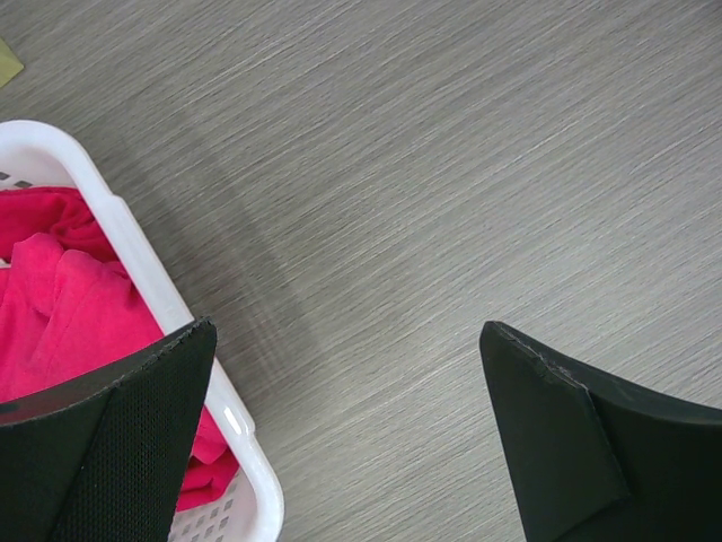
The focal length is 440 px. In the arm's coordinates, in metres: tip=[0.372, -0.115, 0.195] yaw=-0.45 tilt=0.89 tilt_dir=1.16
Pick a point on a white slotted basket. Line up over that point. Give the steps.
White slotted basket: pixel (38, 155)
Spot straight below the gripper: (365, 300)
Error right in the picture ≈ -0.169 m
Error up in the picture ≈ 0.081 m
Picture right, in the arm's axes = (cos(yaw), sin(yaw)) = (cos(-0.45), sin(-0.45)) = (0.900, -0.435)
Picture up, in the arm's axes = (-sin(yaw), cos(yaw)) = (0.435, 0.900)
Move = error right · picture right + error up · picture up = -0.169 · (0.900, -0.435) + 0.081 · (0.435, 0.900) = (-0.117, 0.146) m
New position = tip + move = (0.372, -0.115) + (-0.117, 0.146) = (0.255, 0.031) m
Distance to move = √((-0.117)² + 0.146²) = 0.187 m
Lined up before moving (within 0.02 m)? 0.187 ≥ 0.02, so no
